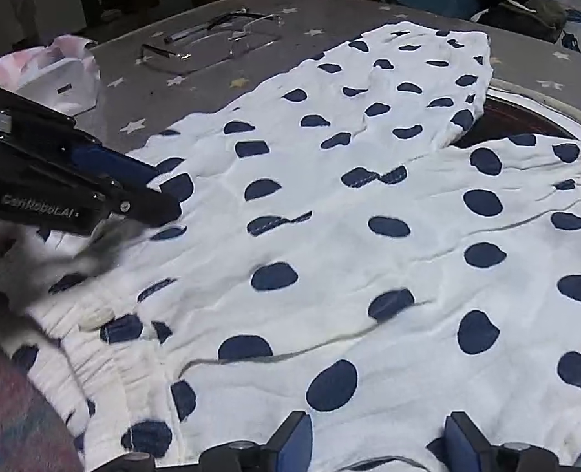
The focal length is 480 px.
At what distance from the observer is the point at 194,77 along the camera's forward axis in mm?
459

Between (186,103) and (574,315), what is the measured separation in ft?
1.140

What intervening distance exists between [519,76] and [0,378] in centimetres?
46.5

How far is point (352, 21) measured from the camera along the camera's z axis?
0.570 meters

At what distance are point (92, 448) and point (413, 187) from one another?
205mm

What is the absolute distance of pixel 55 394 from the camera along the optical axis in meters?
0.184

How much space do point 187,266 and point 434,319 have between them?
0.115 meters

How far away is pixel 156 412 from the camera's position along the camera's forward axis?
16.4 cm

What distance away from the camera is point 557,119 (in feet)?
1.112

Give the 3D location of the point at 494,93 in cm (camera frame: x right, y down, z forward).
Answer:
(17.0, -13.0, 38.1)

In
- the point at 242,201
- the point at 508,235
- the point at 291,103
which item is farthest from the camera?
the point at 291,103

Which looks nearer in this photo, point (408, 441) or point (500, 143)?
point (408, 441)

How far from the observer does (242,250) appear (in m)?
0.231

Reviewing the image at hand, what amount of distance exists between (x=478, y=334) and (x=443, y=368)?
0.023 m

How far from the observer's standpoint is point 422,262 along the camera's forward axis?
21.4cm

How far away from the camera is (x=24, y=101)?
0.230 m

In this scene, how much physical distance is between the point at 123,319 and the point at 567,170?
26.7 cm

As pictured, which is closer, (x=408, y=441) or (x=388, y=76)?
(x=408, y=441)

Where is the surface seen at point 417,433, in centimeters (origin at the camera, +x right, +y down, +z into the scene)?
(4.2, 6.6, 14.8)

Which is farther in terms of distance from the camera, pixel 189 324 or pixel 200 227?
pixel 200 227

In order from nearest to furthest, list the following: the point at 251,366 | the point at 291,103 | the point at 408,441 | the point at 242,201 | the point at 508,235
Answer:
1. the point at 408,441
2. the point at 251,366
3. the point at 508,235
4. the point at 242,201
5. the point at 291,103

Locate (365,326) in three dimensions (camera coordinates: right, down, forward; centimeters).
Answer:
(3.0, 3.6, 18.8)

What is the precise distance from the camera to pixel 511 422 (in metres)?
0.146
